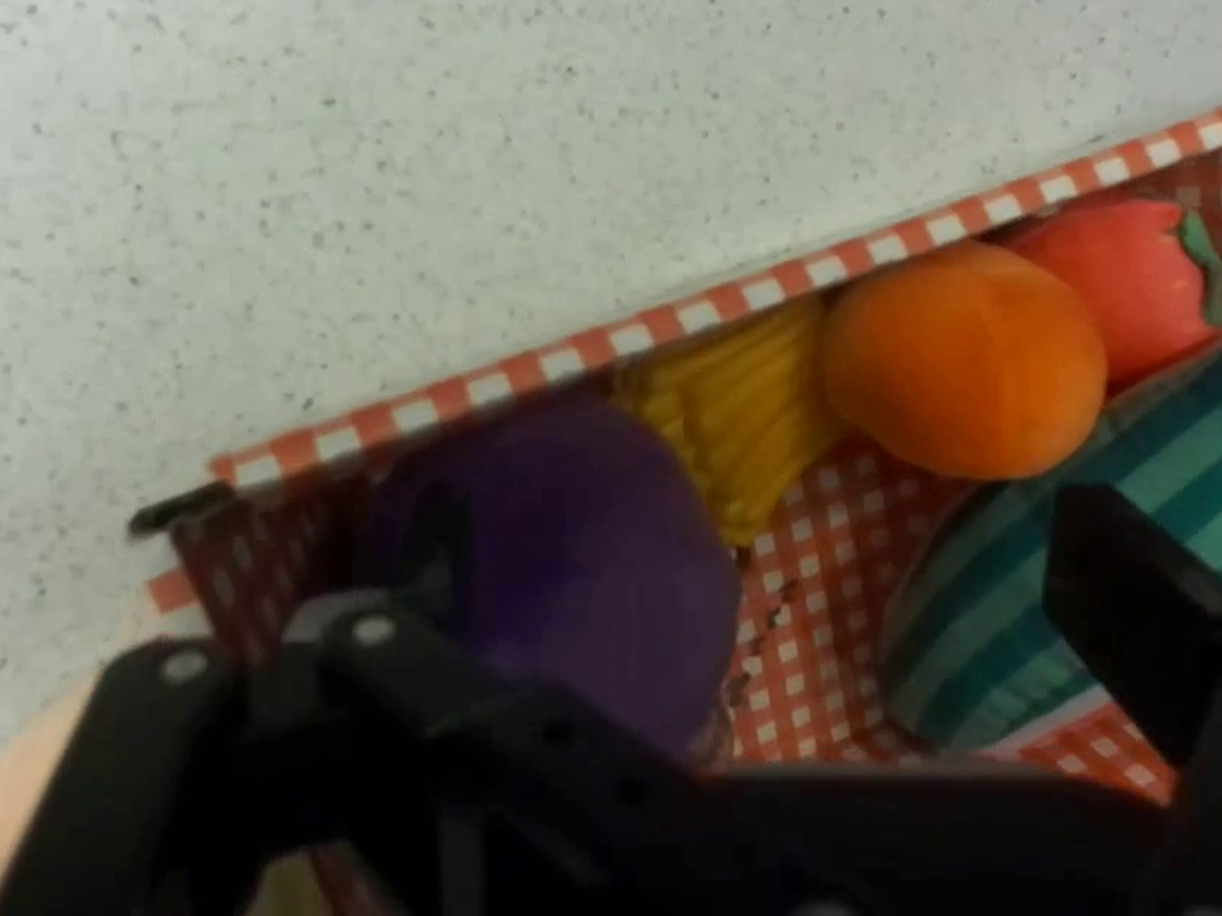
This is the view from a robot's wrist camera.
Operator: To tow the orange round toy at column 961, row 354 toward the nearer side edge of the picture, do you pull it right?
Robot: yes
Operator: Which way in the image should the orange round toy be dragged so it ends up nearer the purple ball, right or left?
Robot: left
